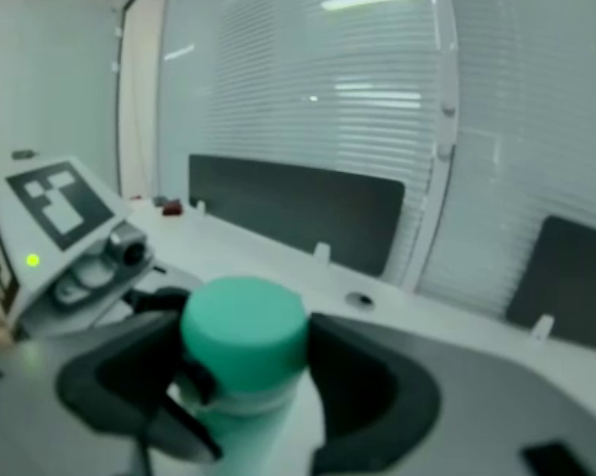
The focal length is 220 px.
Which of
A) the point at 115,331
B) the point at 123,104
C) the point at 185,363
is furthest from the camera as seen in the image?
the point at 123,104

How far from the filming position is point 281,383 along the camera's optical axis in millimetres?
83

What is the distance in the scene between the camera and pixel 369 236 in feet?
1.743

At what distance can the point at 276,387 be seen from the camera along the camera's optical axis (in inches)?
3.19

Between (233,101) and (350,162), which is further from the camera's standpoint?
(233,101)

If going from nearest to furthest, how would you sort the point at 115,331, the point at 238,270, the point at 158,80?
the point at 115,331 < the point at 238,270 < the point at 158,80

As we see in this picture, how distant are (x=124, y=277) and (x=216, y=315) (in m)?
0.079

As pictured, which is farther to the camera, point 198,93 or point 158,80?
point 158,80

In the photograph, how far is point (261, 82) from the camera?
58.3cm

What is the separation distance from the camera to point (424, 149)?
0.452m

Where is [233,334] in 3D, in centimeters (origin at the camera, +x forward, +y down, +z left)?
(7.6, 3.6, 2.2)

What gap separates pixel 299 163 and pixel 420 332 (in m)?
0.496

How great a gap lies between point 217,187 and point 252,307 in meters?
0.738

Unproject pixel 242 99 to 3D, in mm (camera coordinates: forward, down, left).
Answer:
(633, -467, 168)

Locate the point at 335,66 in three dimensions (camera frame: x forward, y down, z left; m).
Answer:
(0.476, -0.432, -0.121)

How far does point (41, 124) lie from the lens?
2.550 feet

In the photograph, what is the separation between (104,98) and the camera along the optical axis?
1.126m

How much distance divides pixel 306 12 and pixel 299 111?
1.003ft

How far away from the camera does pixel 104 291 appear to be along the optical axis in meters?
0.093

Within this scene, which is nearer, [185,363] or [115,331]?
[115,331]

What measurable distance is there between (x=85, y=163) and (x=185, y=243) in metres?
1.641

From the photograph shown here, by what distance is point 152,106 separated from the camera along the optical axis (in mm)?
1649

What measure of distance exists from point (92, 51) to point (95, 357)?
2.347m
